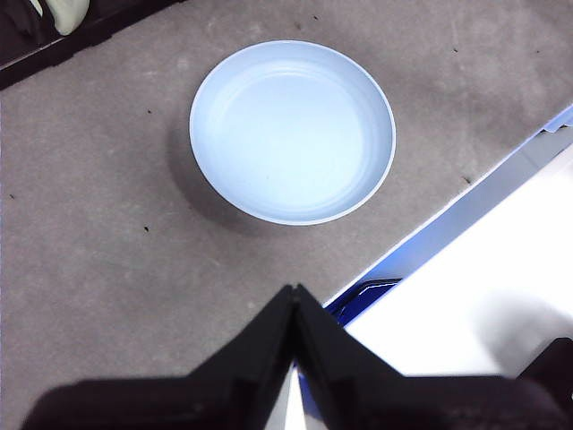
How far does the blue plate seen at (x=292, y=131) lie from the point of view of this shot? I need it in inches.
Around 16.3 inches
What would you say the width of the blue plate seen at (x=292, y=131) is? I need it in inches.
Around 7.9 inches
